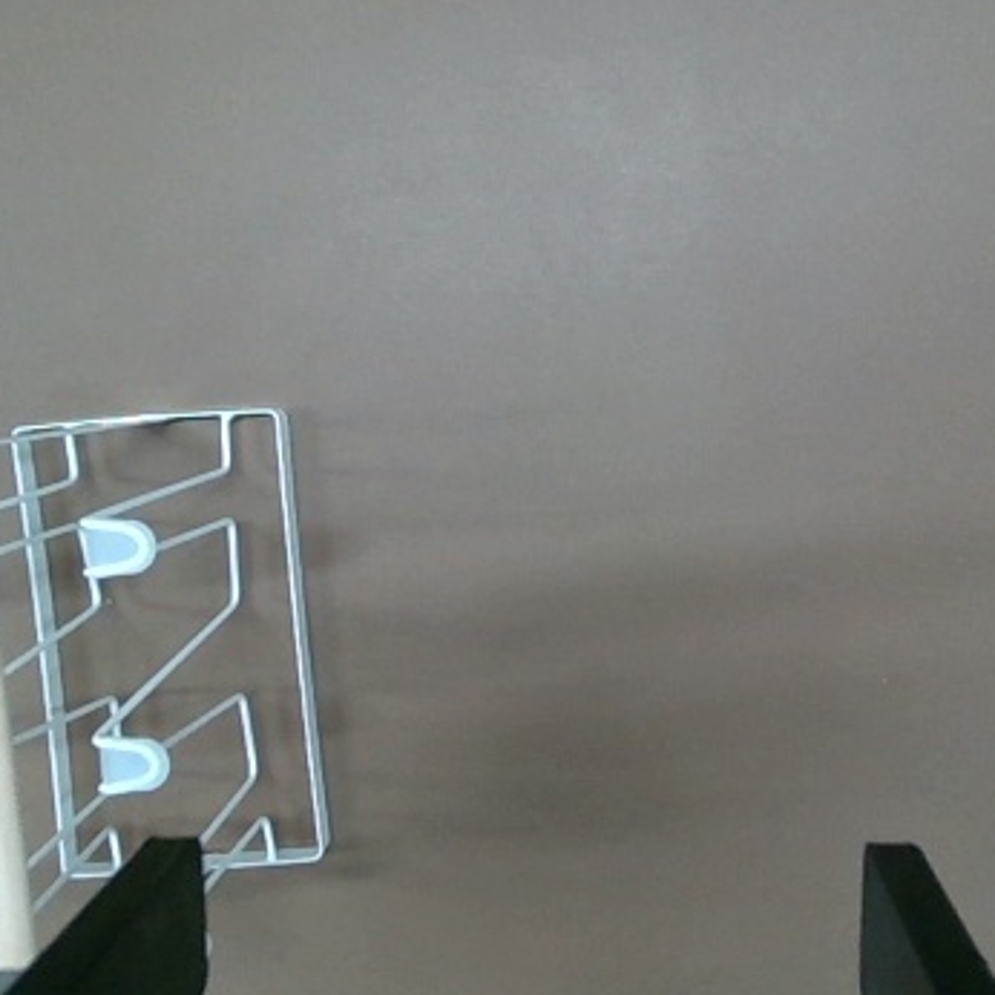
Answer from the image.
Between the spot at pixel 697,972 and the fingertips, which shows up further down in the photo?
the spot at pixel 697,972
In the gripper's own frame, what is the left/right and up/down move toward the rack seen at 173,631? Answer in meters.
0.202 left and 0.064 down
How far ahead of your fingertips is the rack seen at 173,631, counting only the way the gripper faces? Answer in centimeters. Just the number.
37.0
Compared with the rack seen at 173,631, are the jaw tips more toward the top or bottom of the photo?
bottom
